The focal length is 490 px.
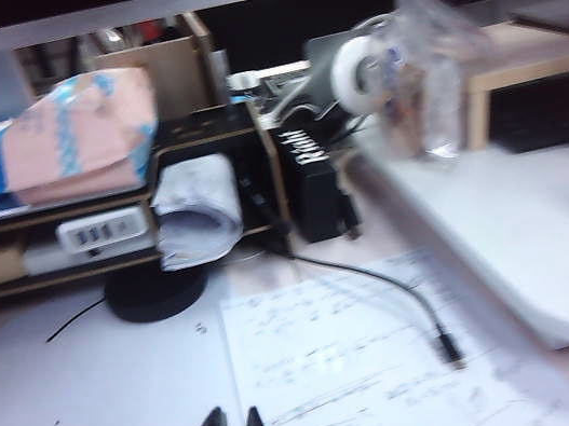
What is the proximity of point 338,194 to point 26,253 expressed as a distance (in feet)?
1.037

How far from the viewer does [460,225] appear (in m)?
0.414

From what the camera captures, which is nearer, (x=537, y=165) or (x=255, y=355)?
(x=255, y=355)

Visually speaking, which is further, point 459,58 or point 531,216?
point 459,58

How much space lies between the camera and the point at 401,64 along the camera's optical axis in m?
0.512

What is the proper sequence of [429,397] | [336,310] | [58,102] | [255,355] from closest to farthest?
[429,397] < [255,355] < [336,310] < [58,102]

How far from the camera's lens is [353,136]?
2.066 feet

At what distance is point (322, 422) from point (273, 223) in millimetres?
195

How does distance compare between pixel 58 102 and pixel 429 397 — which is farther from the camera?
pixel 58 102

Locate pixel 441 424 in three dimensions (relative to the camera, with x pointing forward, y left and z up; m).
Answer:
(0.317, -0.101, -0.137)

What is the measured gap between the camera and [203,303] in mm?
469

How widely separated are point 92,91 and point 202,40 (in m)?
0.171

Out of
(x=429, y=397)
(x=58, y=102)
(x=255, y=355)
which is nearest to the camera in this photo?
(x=429, y=397)

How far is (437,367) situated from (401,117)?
259 mm

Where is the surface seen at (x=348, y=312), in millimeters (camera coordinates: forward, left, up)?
(425, -55, -86)

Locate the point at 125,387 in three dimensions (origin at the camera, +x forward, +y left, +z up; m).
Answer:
(0.390, 0.126, -0.139)

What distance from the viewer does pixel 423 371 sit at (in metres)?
0.356

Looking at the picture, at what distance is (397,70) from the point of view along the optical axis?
0.513 meters

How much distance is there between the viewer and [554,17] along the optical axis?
619mm

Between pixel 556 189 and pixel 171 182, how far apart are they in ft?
1.152

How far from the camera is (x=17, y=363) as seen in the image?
0.436 meters

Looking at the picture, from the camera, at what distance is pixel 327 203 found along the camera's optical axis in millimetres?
507

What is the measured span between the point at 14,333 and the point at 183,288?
0.172 metres
